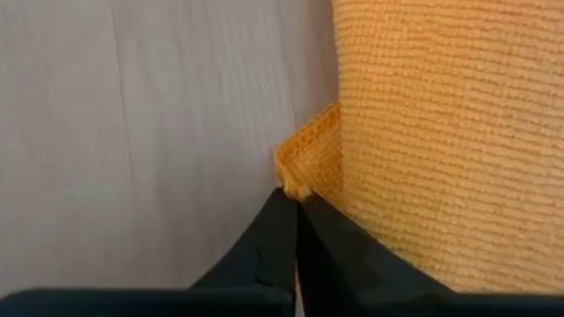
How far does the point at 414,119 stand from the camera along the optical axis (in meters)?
0.104

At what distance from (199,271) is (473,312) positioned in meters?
0.076

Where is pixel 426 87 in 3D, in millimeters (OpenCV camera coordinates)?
(36, -18, 104)

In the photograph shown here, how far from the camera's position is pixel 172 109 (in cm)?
10.3

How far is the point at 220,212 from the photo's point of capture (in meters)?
0.103

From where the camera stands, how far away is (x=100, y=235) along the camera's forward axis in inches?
3.82

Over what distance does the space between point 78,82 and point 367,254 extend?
8.1 cm

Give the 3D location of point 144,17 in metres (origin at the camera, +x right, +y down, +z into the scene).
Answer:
(-0.037, -0.038, 0.104)

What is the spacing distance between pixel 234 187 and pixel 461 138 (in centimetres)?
5.8

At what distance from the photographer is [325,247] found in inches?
2.90

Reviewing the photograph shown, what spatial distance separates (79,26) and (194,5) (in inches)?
1.21

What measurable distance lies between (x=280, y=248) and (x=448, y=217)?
0.165 feet

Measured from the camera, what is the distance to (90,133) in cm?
9.9

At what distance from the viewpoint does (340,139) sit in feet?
0.359

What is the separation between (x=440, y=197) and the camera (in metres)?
0.102

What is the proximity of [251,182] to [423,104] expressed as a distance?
1.89 inches

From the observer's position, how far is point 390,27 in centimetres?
10.6

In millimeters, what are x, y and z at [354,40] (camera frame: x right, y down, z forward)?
(19, -31, 107)
